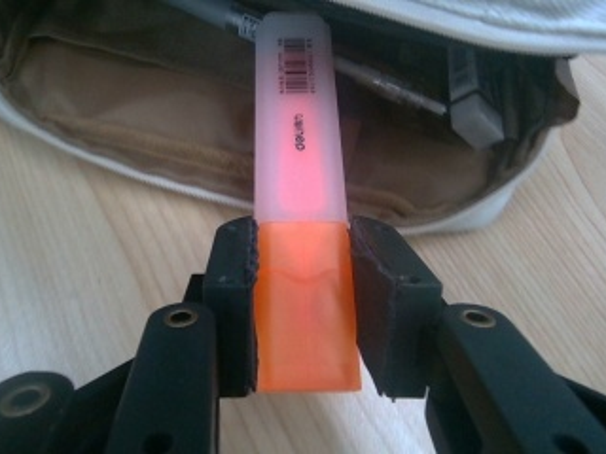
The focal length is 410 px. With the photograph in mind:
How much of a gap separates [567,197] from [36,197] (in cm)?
20.0

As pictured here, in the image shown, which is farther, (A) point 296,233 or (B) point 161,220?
(B) point 161,220

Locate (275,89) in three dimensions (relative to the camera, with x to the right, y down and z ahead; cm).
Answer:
(-0.7, -3.5, 10.4)

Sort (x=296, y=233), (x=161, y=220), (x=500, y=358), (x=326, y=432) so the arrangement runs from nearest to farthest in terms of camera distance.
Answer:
(x=500, y=358) → (x=296, y=233) → (x=326, y=432) → (x=161, y=220)

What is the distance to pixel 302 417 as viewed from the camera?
0.409 feet

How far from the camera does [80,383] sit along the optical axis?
12.2 centimetres

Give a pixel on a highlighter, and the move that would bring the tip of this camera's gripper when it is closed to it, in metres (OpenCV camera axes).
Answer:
(296, 142), offset (0.000, -0.026, -0.015)

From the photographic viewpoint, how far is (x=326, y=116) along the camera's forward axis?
102mm

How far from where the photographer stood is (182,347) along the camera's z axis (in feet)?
0.195

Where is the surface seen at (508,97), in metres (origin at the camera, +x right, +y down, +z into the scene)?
(0.076, -0.048, 0.160)

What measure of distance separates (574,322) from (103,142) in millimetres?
175

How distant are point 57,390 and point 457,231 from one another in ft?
0.442

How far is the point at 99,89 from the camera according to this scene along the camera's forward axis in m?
0.156

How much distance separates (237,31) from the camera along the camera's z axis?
0.527 ft

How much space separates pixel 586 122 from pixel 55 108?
21.4 cm

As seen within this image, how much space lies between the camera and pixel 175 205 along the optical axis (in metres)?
0.149

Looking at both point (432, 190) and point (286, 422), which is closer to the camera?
point (286, 422)

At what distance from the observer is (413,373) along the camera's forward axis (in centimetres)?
7.5
